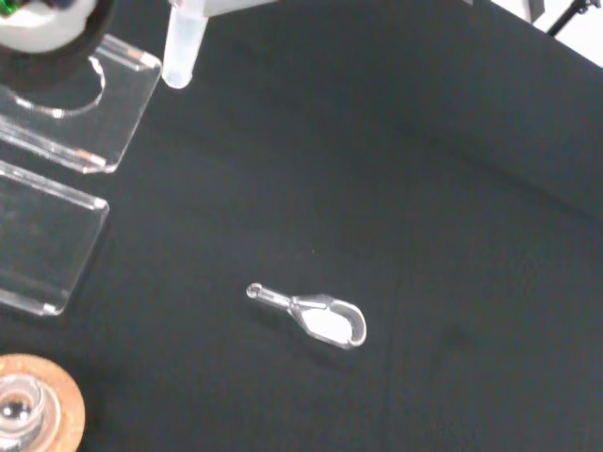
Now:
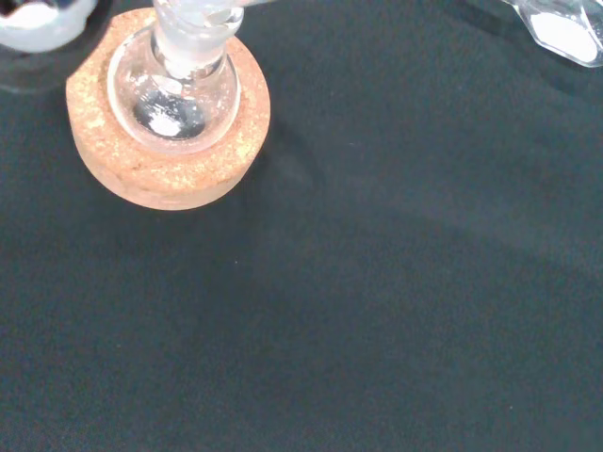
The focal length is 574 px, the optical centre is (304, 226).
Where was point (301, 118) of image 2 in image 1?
[117, 412]
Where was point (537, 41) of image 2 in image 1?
[308, 333]
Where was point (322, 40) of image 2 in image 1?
[140, 348]
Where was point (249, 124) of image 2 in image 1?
[66, 437]
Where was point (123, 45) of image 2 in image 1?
out of view
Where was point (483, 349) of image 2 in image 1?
out of view
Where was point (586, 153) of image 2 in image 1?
[341, 416]
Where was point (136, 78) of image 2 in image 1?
out of view
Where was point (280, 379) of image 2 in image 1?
out of view
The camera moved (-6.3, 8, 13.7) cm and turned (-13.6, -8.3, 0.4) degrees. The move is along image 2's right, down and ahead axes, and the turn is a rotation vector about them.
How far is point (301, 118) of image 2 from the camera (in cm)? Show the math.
In image 1: (117, 412)
Lens distortion: small
Without the rotation = (117, 412) rotated by (13.6, 8.3, -0.4) degrees = (213, 267)
Disparity in y = 267 - 118 = 149 px
Pixels from centre = 267 - 226 = 41 px
Depth = (focal length * move down - pixels from centre * move ahead) / disparity = (574 * 8 - 41 * 13.7) / 149 = (4592 - 561.7) / 149 = 4030.3 / 149 = 27.0 cm
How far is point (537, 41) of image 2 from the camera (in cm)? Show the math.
In image 1: (308, 333)
Lens distortion: small
Without the rotation = (308, 333) rotated by (13.6, 8.3, -0.4) degrees = (392, 195)
Disparity in y = 195 - 41 = 154 px
Pixels from centre = 195 - 226 = -31 px
Depth = (focal length * move down - pixels from centre * move ahead) / disparity = (574 * 8 - (-31) * 13.7) / 154 = (4592 - (-424.7)) / 154 = 5016.7 / 154 = 32.6 cm
